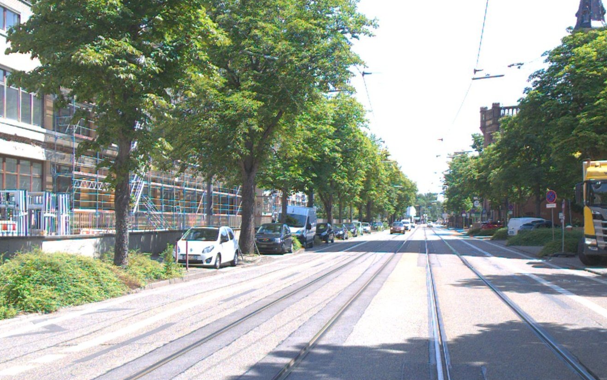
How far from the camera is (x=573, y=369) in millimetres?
7674

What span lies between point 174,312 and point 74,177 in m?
30.9

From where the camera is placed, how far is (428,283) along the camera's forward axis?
733 inches

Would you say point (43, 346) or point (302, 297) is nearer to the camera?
point (43, 346)

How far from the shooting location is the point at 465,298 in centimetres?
1500

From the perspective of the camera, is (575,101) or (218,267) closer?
(218,267)

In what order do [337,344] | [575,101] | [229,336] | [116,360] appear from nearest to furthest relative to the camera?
[116,360]
[337,344]
[229,336]
[575,101]

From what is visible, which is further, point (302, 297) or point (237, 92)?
point (237, 92)

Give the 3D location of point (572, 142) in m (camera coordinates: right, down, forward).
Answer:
(12.51, -2.11, 34.64)

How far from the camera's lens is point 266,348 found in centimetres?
905

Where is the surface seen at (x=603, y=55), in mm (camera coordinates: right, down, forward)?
(14384, -6162, 35832)

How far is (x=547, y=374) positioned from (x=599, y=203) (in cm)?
2103

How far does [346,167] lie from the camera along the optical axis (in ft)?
211

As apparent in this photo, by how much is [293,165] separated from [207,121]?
15.6 metres

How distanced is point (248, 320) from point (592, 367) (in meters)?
5.56

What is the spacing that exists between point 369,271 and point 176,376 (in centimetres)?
1603

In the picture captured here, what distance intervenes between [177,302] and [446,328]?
6.20m

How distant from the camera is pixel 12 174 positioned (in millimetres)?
39082

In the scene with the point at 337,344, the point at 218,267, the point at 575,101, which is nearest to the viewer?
the point at 337,344

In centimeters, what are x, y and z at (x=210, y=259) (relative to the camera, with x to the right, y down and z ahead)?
(-323, 231, 2580)

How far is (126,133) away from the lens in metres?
19.6

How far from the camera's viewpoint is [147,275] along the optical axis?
1979 centimetres

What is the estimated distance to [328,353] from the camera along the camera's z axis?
874 centimetres
